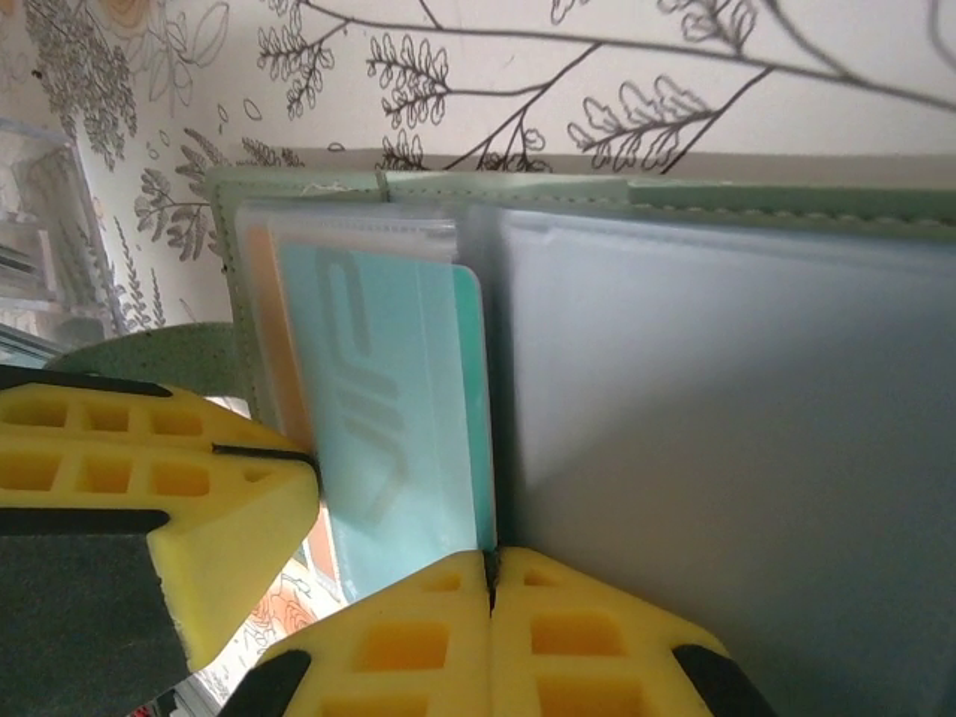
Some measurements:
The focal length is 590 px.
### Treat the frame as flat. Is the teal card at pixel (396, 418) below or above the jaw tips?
above

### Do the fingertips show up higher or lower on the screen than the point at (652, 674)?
higher

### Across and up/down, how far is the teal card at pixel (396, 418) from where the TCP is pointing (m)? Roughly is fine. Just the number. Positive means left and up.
(0.02, 0.02)

